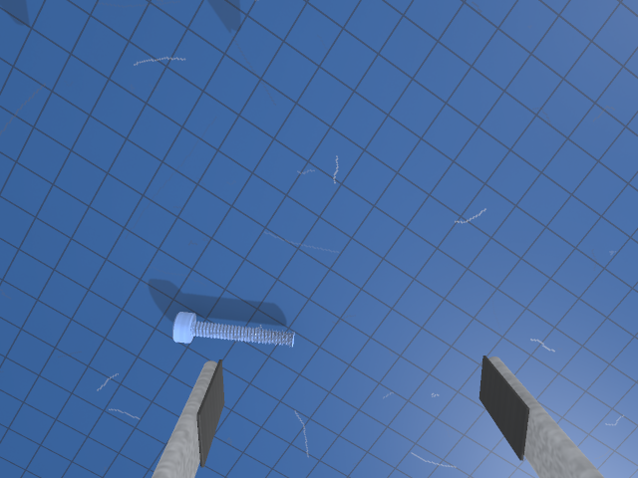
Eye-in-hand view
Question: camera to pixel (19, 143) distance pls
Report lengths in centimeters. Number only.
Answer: 15.3

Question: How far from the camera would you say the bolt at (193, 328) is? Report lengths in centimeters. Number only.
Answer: 16.0

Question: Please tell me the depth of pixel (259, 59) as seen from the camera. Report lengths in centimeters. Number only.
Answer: 14.7

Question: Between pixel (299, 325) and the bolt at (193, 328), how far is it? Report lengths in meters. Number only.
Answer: 0.040

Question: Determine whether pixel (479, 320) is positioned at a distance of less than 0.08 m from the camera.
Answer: No.

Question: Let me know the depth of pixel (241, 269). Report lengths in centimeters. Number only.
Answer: 16.3

